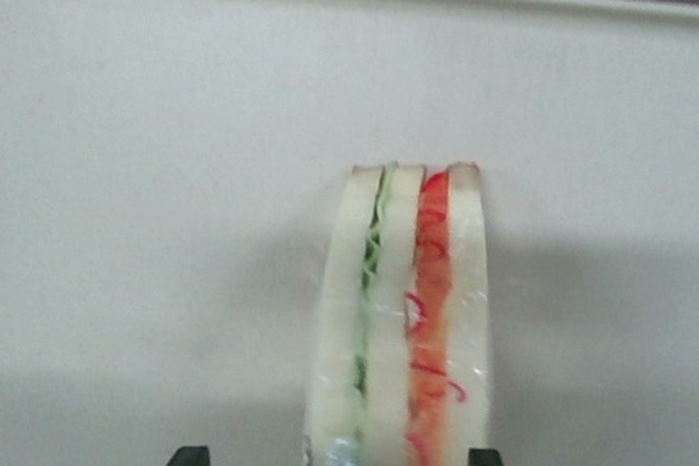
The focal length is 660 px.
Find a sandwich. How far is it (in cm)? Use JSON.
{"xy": [401, 356], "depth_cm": 17.9}
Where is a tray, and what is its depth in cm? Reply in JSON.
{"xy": [99, 188], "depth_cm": 23.8}
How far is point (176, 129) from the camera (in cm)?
23.4
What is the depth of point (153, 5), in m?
0.226
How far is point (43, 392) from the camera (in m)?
0.252
